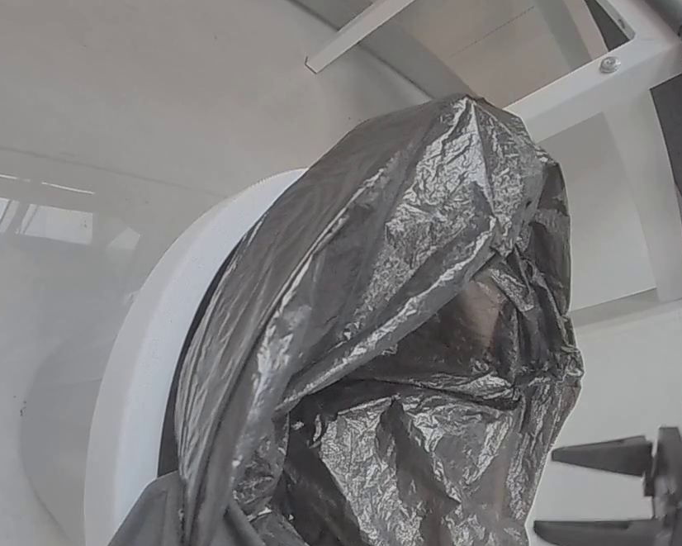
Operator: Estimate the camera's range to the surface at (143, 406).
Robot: The image puts the surface at (143, 406) at a depth of 8cm.
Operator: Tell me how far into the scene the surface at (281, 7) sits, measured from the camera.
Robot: The image puts the surface at (281, 7) at a depth of 69cm.
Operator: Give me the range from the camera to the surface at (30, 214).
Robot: The depth of the surface at (30, 214) is 28cm.
